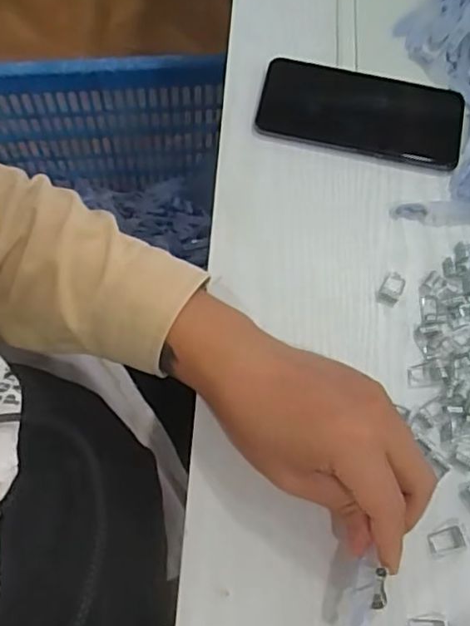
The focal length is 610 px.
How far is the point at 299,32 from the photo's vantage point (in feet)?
1.642

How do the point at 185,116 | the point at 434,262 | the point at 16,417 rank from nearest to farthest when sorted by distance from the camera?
the point at 16,417 → the point at 434,262 → the point at 185,116

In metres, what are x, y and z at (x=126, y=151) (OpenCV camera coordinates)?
(-0.189, -0.281, 1.050)

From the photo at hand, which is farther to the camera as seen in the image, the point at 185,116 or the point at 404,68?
the point at 185,116

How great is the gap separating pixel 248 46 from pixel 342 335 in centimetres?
25.5

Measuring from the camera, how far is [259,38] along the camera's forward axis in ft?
1.644

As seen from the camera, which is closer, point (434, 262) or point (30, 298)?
point (30, 298)

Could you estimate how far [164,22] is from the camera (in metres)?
1.412

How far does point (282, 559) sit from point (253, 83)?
0.349 metres

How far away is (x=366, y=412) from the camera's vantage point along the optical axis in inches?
12.69

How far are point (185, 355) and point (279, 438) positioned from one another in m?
0.075

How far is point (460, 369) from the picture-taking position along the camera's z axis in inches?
15.91

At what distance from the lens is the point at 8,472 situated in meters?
0.311

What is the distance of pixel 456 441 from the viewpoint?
0.388 metres

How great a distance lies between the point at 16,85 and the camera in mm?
898

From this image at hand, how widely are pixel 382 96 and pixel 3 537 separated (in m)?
0.408

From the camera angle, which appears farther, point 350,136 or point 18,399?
point 350,136

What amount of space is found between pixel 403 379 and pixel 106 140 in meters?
0.781

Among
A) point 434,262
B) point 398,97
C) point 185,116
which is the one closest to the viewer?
point 434,262

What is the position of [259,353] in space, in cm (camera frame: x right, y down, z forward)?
(1.5, 2.4, 35.5)

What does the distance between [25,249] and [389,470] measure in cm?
25.2

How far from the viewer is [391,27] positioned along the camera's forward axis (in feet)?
1.667

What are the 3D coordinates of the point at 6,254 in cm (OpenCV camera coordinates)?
(-14.4, -3.7, 38.0)
